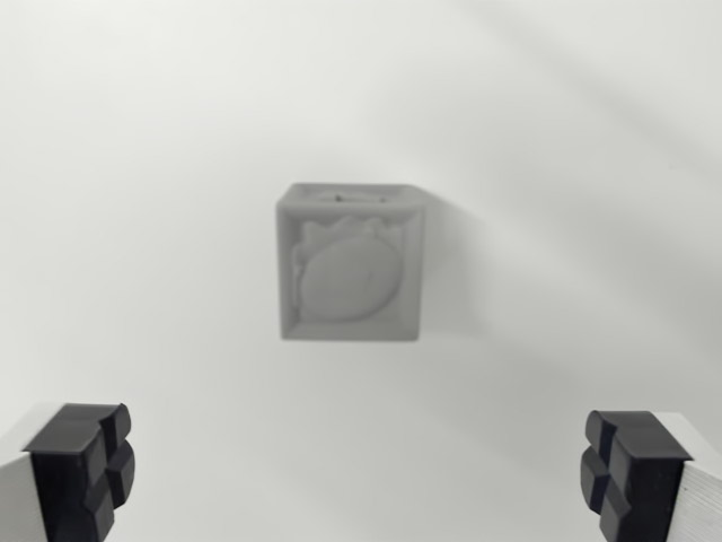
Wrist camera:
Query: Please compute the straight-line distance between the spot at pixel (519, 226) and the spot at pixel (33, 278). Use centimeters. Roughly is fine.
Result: The estimated distance from the spot at pixel (33, 278) to the spot at pixel (519, 226) is 22 cm.
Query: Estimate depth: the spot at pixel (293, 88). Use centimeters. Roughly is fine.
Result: The spot at pixel (293, 88) has a depth from the camera of 24 cm.
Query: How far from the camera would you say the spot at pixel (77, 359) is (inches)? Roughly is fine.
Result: The camera is separated from the spot at pixel (77, 359) by 11 in.
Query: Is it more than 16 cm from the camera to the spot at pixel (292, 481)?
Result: yes
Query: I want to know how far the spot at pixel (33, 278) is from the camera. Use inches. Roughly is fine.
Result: The spot at pixel (33, 278) lies at roughly 10 in from the camera.
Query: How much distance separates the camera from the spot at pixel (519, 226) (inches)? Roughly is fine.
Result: In this image, the depth of the spot at pixel (519, 226) is roughly 10 in.
